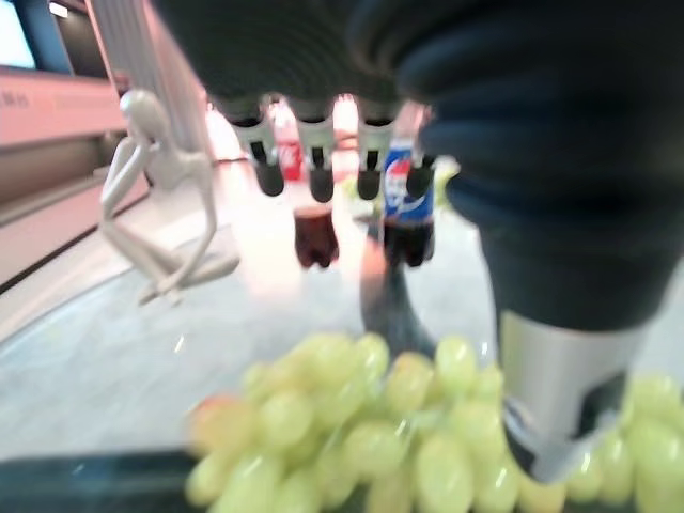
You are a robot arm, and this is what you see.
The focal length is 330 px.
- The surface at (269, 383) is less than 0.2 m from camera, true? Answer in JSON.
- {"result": true}
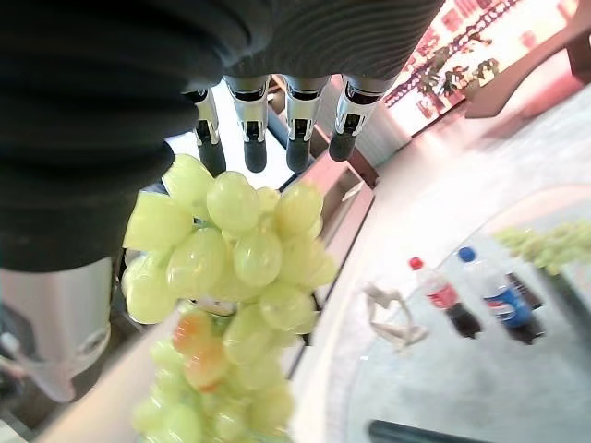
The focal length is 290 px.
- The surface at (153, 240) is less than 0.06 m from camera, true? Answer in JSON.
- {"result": false}
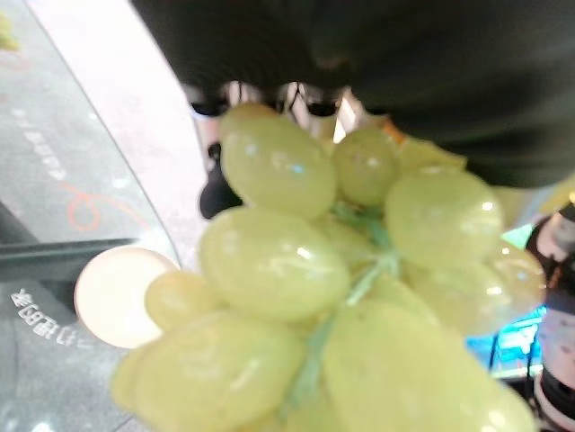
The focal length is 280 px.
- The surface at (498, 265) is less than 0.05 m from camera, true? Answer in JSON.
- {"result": false}
